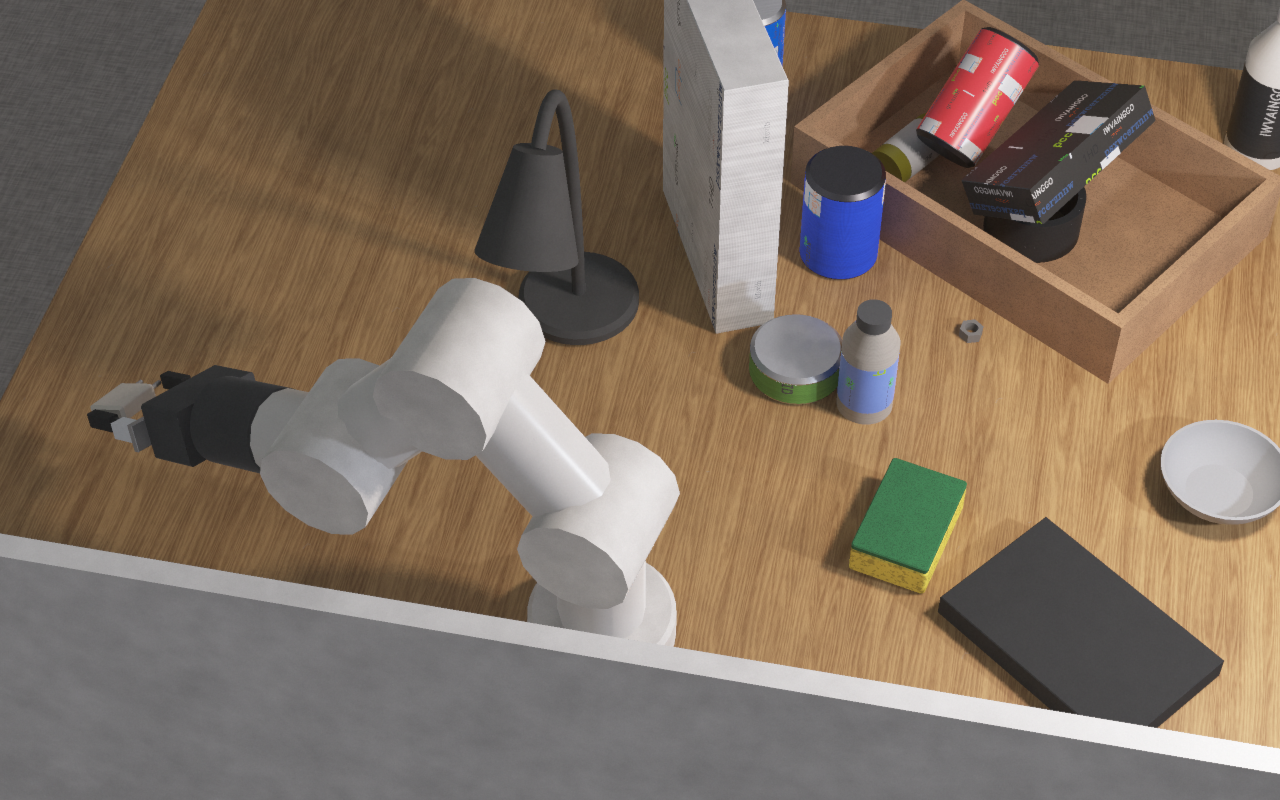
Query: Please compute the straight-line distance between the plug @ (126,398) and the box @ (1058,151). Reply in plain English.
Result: The distance separating the plug @ (126,398) and the box @ (1058,151) is roughly 0.86 meters.
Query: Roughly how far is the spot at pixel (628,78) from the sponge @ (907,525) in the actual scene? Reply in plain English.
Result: The vector from the spot at pixel (628,78) to the sponge @ (907,525) has a length of 0.65 meters.
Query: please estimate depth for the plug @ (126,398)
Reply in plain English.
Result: The camera is separated from the plug @ (126,398) by 1.86 meters.
